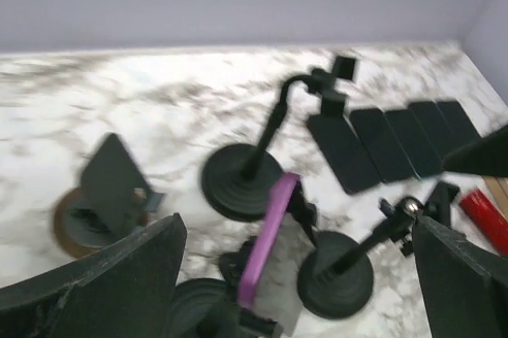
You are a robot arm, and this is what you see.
1. How far is the phone stand @ [113, 202] from the end of the gripper fingers?
(a) 43 inches
(b) 11 inches
(c) 22 inches
(b)
